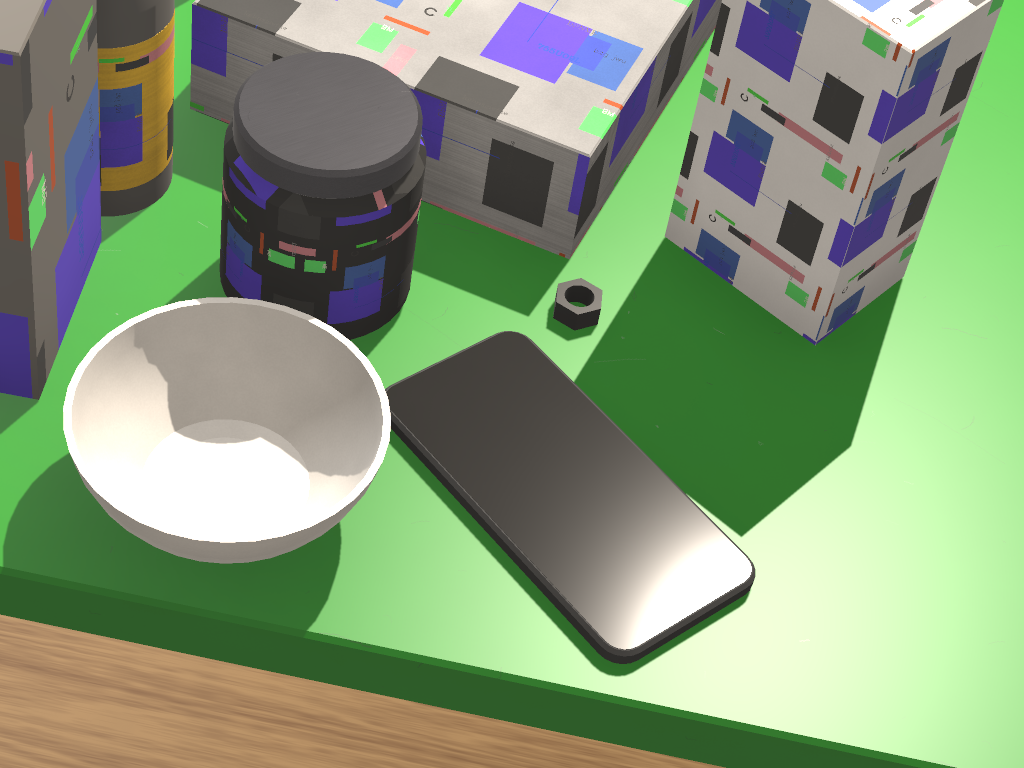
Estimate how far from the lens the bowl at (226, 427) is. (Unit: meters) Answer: 0.858
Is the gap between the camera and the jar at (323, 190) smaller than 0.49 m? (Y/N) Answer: N.
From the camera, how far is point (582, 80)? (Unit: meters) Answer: 0.939
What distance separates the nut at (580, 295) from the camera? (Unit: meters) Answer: 0.932
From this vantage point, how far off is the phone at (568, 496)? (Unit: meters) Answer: 0.851
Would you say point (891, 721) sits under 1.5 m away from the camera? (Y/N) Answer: Y.
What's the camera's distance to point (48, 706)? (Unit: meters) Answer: 1.506
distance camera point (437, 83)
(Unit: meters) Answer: 0.926
